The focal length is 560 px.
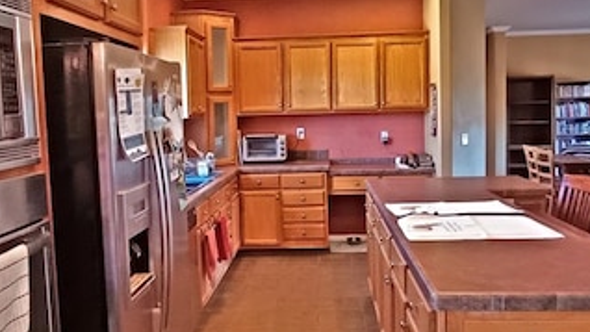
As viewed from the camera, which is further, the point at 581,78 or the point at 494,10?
the point at 581,78

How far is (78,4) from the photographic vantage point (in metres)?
1.80

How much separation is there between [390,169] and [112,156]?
162 inches

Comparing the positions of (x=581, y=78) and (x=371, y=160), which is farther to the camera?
(x=581, y=78)

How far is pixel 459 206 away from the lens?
111 inches

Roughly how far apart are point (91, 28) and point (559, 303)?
5.72ft

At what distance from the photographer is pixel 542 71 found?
10226 mm

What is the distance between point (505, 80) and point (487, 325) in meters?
8.32

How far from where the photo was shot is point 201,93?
5.32 meters

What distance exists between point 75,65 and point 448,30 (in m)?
4.13

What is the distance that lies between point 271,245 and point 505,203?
2.97m

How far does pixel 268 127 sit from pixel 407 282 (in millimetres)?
4107

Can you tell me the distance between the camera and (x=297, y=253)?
224 inches

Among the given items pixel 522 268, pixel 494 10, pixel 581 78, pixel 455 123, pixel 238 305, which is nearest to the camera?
pixel 522 268

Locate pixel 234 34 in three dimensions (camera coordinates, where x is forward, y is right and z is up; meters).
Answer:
(5.86, -0.65, 1.40)

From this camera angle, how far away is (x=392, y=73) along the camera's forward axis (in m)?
5.71

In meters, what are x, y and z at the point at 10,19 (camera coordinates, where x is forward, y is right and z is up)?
(1.37, -0.72, 0.37)

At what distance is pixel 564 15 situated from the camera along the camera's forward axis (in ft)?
27.9

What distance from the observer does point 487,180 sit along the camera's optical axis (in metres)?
3.77

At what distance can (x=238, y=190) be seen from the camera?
18.0 feet

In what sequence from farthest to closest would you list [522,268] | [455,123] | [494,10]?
[494,10]
[455,123]
[522,268]

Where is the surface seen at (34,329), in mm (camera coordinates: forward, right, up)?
(1428, -675, -420)

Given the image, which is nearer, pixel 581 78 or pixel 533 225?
pixel 533 225
